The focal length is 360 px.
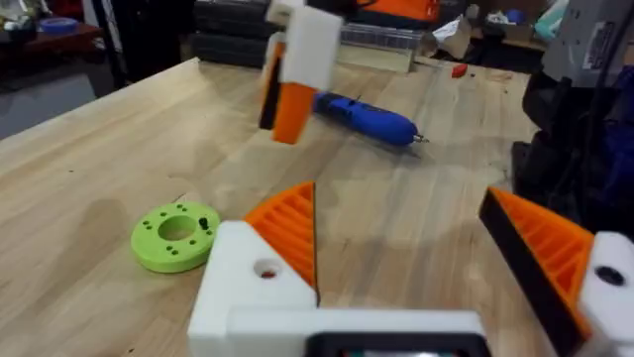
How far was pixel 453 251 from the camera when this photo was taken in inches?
15.27

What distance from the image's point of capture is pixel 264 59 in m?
0.793

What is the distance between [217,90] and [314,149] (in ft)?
0.935

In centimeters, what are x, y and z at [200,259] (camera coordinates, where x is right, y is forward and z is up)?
(-11.1, 35.2, -7.5)

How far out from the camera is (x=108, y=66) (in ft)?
8.136

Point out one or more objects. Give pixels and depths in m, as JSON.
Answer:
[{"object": "disc", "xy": [175, 235], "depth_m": 0.383}]

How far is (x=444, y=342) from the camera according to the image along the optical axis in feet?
0.334

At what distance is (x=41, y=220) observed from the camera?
0.399 metres

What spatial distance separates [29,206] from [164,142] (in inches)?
7.34

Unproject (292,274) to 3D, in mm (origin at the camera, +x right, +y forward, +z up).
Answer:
(-8, 141, -36)

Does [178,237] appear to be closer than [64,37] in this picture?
Yes

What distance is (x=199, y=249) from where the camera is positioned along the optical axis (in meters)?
0.349

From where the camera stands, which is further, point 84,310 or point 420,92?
point 420,92

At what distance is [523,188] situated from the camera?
46.3 centimetres

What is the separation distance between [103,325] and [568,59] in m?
0.501

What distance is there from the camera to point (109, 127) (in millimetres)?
573

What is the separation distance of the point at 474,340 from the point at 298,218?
0.300ft

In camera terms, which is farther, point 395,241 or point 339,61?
point 339,61
